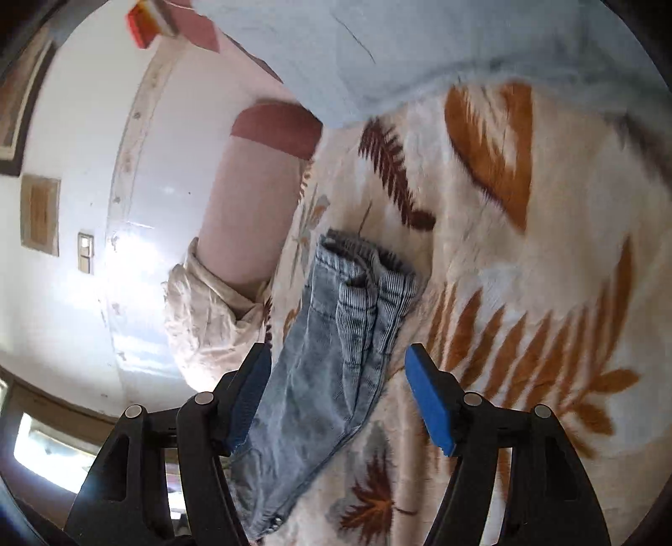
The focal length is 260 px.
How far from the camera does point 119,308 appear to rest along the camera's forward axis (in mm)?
797

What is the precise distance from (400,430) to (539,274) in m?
0.137

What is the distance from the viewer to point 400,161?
9.16 inches

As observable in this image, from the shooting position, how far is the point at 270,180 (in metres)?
0.512

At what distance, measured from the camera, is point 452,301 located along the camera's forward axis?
0.149 metres

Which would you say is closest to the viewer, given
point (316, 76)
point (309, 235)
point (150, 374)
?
point (316, 76)

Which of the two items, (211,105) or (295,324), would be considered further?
(211,105)

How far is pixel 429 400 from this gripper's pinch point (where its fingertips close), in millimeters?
59

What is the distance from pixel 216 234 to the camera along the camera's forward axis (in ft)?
1.864

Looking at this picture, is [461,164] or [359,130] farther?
[359,130]

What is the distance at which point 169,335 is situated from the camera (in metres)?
0.667

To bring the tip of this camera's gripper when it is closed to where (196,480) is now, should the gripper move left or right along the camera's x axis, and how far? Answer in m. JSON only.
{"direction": "left", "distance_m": 0.034}

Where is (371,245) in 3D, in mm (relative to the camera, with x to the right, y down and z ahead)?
(35, -32, 239)

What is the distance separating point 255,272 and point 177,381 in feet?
3.157

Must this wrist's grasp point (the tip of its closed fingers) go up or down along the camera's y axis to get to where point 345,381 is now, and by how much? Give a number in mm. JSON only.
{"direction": "down", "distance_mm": 46}

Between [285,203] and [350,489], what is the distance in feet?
1.703

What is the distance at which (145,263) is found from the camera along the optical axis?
0.767 m

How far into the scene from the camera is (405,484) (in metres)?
0.133

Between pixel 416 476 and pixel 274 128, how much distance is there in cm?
60.1

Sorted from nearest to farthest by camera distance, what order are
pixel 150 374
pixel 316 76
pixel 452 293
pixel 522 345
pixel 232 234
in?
pixel 522 345, pixel 452 293, pixel 316 76, pixel 232 234, pixel 150 374

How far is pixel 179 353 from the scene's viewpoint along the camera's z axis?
2.140 ft

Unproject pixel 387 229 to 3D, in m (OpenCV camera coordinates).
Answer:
(0.049, -0.048, 0.234)

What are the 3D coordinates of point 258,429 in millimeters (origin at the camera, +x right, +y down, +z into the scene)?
(-141, 276, 407)

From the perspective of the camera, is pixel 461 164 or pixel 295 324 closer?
pixel 461 164

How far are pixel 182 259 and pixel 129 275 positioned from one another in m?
0.253

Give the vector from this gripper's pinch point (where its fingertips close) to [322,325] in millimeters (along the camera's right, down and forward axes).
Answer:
(-13, 9, 131)

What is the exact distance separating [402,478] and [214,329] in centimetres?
53.7
